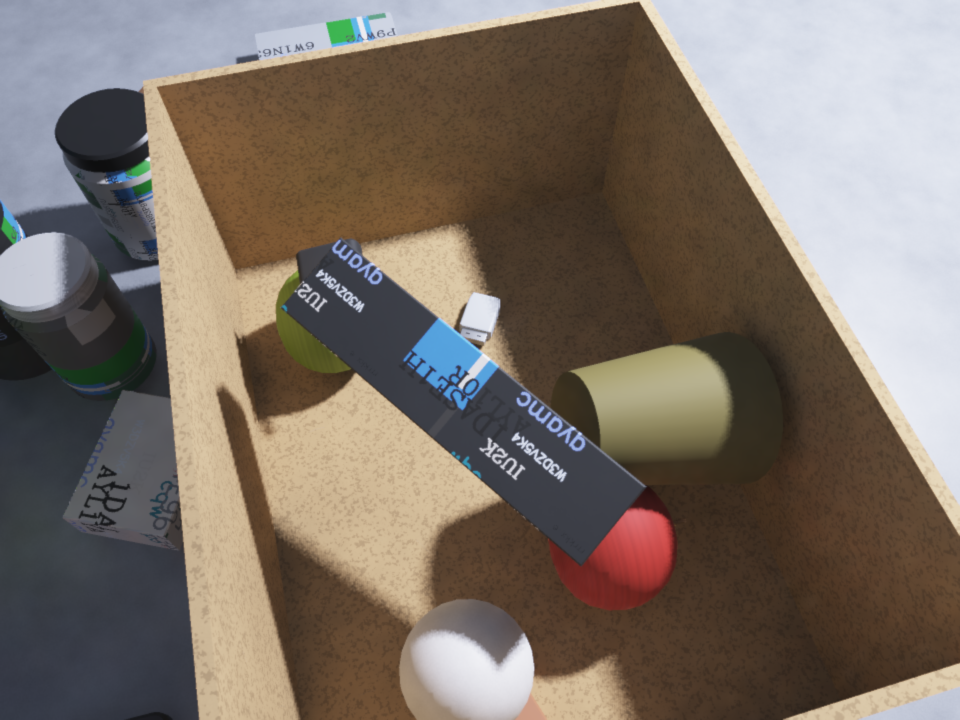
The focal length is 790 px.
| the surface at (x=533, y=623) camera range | 456mm |
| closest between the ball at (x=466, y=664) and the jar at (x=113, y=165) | the ball |
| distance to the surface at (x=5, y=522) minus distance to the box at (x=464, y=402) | 127mm |
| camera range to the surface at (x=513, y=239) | 599mm |
